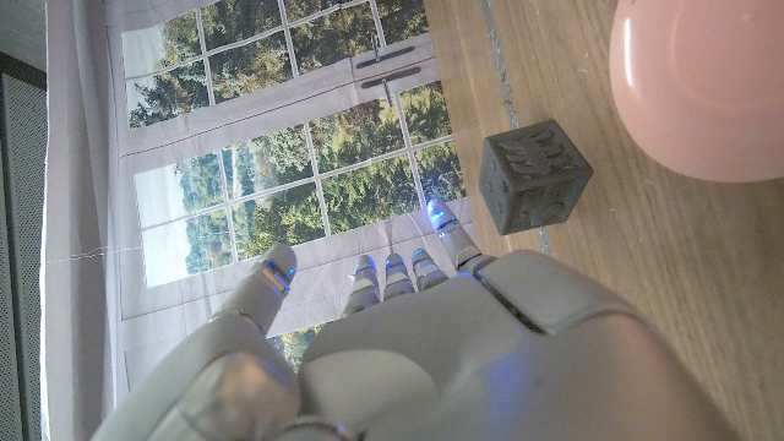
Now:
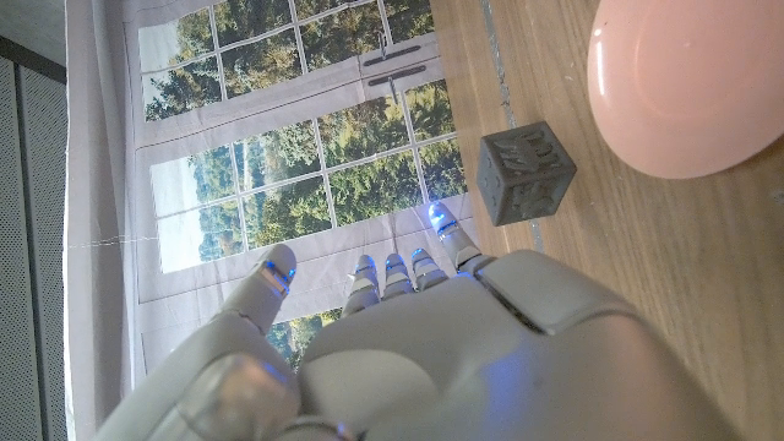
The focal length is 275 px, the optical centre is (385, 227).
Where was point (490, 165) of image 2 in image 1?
[495, 168]
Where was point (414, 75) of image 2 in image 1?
[409, 76]
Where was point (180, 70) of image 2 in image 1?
[166, 75]
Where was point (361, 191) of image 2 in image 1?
[356, 197]
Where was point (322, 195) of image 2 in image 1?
[315, 202]
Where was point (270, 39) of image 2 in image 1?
[259, 42]
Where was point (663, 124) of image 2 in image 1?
[711, 116]
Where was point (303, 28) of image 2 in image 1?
[293, 31]
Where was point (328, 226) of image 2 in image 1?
[322, 234]
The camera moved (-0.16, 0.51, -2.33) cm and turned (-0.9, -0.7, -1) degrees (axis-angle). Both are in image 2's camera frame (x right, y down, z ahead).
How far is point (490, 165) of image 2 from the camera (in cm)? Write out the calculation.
In image 1: (495, 168)
Lens distortion: small
With the camera's turn undone = (495, 168) rotated by (0.9, 0.7, 1) degrees = (500, 165)
Disparity in x = 500 - 490 = 10 px
Pixels from centre = 500 - 385 = 115 px
Depth = (focal length * move right - pixels from centre * move ahead) / disparity = (275 * (-0.16) - 115 * (-2.33)) / 10 = (-44 - (-267.95)) / 10 = 223.95 / 10 = 22.4 cm
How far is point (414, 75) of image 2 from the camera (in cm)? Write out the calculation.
In image 1: (409, 76)
Lens distortion: small, but non-square pixels can throw off triangulation
Depth by eye ≈ 58.0 cm
